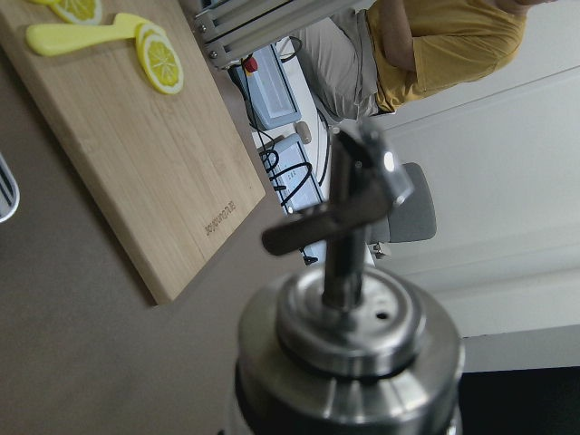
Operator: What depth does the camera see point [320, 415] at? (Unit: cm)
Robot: Approx. 14.7 centimetres
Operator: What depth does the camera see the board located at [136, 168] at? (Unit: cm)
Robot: Approx. 35.3 centimetres
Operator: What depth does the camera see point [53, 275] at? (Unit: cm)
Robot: Approx. 28.3 centimetres
